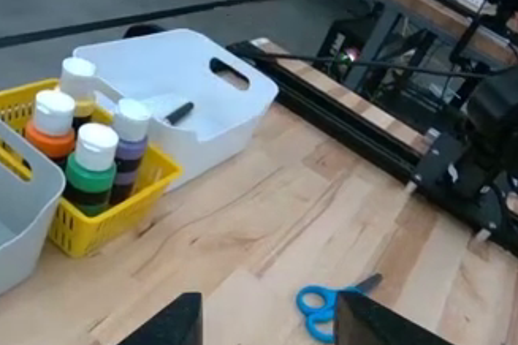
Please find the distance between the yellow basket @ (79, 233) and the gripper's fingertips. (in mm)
278 mm
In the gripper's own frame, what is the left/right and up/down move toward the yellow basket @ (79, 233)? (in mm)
left: 117 mm / down: 72 mm
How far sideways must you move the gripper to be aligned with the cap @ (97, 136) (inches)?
left: 3.9 in
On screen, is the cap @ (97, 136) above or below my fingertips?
above
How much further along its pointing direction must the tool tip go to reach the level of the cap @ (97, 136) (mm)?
246 mm
